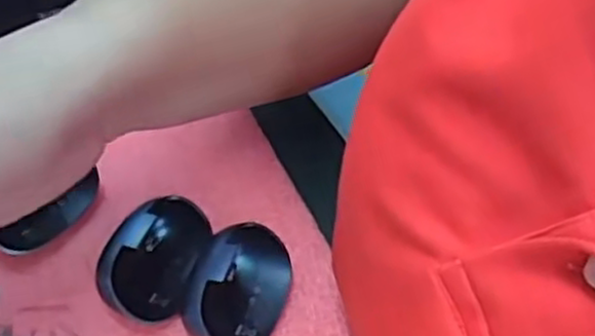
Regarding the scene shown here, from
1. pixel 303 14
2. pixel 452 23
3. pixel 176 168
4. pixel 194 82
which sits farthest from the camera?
pixel 176 168

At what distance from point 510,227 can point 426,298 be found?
0.033 metres

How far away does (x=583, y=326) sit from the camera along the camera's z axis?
0.652ft

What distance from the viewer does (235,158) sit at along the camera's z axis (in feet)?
1.242

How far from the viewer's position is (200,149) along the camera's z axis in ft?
1.234

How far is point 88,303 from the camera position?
323 millimetres

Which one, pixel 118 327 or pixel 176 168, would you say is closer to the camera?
pixel 118 327

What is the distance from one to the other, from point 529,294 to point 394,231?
0.154 ft

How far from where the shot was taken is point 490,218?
215mm

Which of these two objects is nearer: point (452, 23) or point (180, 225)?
point (452, 23)

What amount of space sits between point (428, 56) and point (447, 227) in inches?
1.99

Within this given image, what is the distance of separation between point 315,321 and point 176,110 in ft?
0.354

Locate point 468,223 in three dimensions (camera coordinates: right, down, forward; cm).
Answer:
(4.8, 1.6, 21.9)

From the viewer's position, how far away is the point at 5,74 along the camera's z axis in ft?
0.767

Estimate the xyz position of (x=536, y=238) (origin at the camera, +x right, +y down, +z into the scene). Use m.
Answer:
(0.063, 0.019, 0.207)

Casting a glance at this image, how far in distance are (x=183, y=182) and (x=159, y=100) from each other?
92 millimetres

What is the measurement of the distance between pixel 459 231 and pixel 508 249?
1.6 cm

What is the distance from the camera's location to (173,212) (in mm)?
333

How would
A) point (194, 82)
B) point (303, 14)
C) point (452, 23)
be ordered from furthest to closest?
point (303, 14), point (194, 82), point (452, 23)

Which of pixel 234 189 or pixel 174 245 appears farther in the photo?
pixel 234 189

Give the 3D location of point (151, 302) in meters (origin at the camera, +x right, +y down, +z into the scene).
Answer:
(-0.061, 0.056, 0.320)

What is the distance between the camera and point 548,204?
0.204 m

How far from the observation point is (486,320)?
0.214m
